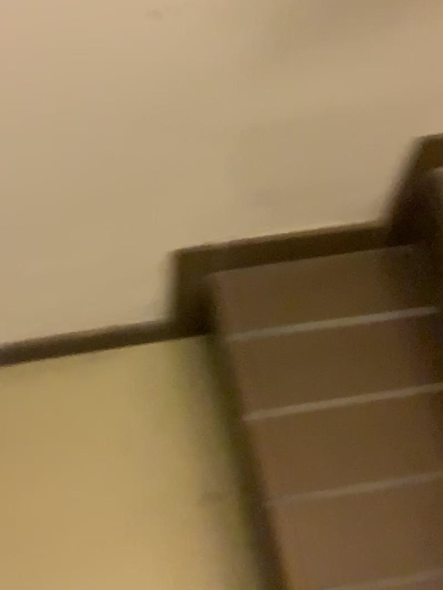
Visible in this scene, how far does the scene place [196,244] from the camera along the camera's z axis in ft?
3.80

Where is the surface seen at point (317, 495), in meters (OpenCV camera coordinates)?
(0.11, 0.23, 1.08)

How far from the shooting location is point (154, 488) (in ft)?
4.12

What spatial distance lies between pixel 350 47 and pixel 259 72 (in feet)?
0.31

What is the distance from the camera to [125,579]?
119 centimetres

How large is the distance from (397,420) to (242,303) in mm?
247

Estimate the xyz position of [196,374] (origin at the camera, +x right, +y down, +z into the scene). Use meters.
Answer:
(-0.04, 0.12, 1.34)

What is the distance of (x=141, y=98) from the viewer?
2.93 ft

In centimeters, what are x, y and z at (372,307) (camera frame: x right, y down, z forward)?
(20, 2, 121)

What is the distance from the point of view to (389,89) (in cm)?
97

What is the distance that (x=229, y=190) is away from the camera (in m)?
1.07

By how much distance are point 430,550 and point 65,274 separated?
0.55 metres

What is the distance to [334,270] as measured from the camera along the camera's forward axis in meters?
1.22

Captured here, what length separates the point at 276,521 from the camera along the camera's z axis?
1072 millimetres

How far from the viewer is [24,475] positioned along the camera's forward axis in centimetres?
125
